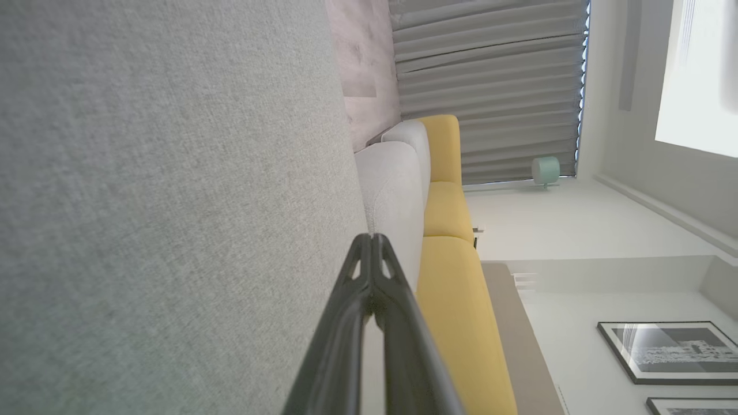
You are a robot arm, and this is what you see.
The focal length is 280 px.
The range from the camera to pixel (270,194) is 18 cm.
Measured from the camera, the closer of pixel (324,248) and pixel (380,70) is pixel (324,248).
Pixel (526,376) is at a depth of 114 cm.
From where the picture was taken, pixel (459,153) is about 279 cm away.
